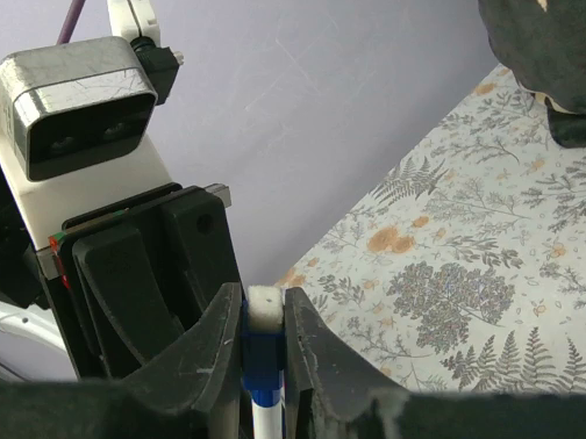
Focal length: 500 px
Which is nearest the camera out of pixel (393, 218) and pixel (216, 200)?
pixel (216, 200)

